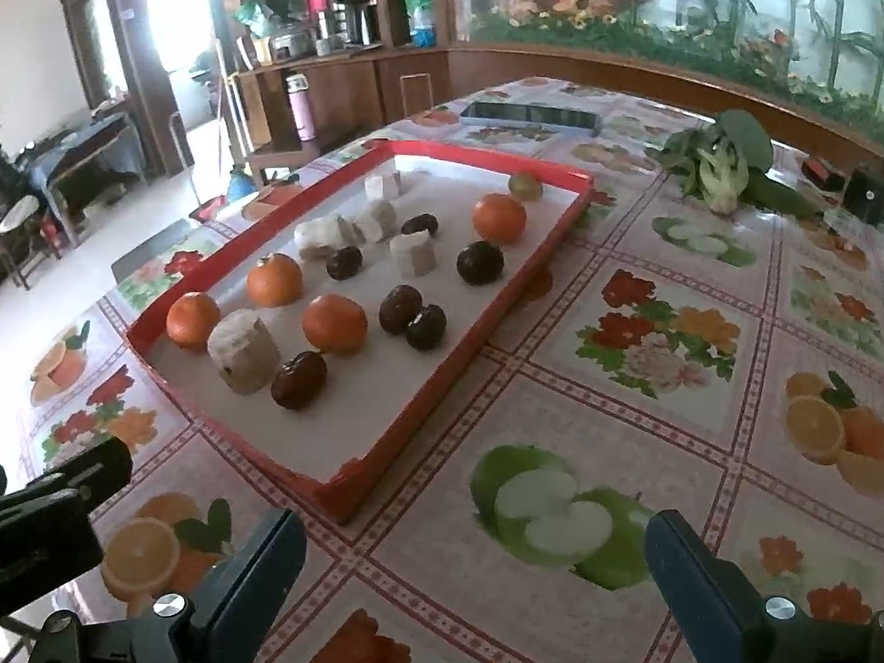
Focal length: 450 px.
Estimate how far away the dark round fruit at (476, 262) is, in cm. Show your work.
True size ≈ 2.7 cm
Edge pixels: (456, 262), (503, 262)
Size in the image = 503 − 456 = 47 px
Depth = focal length × true size / size in the image = 450 × 2.7 / 47 = 25.9 cm
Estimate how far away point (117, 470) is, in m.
0.12
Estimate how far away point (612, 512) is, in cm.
17.0
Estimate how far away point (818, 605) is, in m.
0.13
